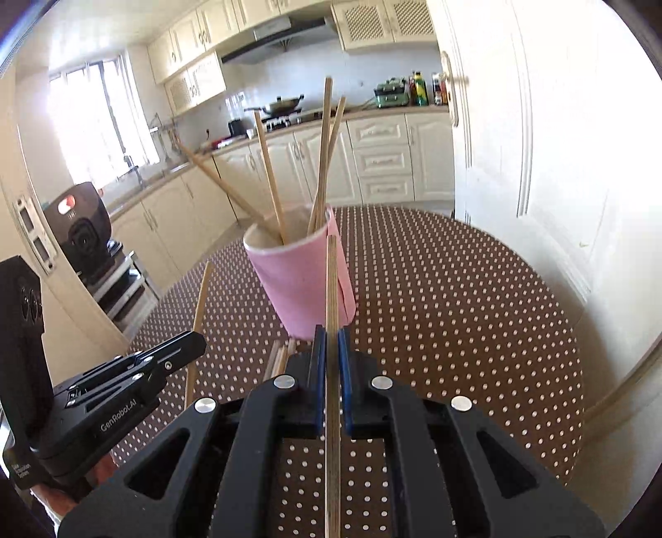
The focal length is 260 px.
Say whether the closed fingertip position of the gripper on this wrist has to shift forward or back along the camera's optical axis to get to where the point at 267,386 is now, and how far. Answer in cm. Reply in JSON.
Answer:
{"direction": "back", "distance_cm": 5.3}

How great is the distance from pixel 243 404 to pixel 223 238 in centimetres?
223.8

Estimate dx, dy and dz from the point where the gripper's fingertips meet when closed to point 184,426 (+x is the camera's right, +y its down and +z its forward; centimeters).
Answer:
(-4.3, 0.8, -7.5)

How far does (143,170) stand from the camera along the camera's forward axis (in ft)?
5.64

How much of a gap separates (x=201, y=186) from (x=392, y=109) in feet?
5.09

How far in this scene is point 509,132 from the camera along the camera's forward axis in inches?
13.78

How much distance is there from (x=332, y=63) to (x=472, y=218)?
1885 millimetres

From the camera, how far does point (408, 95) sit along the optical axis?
1.47 m

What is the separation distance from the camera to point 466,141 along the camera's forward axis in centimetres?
58.7

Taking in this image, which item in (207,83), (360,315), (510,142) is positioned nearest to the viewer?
(360,315)

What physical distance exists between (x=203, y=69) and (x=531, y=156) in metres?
2.55

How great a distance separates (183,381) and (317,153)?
1776 millimetres

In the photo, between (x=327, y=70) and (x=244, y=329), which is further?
(x=327, y=70)

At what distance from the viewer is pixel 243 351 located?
25.2 cm

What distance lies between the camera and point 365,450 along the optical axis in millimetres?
152

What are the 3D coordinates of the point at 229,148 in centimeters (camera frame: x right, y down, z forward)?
(-83.8, -100.6, 181.9)

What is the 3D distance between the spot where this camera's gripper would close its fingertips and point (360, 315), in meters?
0.13

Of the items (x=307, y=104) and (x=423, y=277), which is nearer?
(x=423, y=277)

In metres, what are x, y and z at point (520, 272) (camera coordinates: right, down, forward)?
(0.223, 0.002, 0.241)

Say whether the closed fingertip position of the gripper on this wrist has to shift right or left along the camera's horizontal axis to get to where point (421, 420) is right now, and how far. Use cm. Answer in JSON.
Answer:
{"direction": "right", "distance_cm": 2.4}

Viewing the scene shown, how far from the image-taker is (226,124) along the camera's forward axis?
216.4 centimetres

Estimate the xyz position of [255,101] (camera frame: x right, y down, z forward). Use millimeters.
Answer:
(-709, -1607, 1962)

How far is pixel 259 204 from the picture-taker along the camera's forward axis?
6.976 ft

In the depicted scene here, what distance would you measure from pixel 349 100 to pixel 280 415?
232.2 centimetres

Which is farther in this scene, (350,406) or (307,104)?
(307,104)

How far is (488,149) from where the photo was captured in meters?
0.48

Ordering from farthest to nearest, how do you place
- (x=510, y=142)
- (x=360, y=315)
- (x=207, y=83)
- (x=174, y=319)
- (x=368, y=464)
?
(x=207, y=83)
(x=510, y=142)
(x=174, y=319)
(x=360, y=315)
(x=368, y=464)
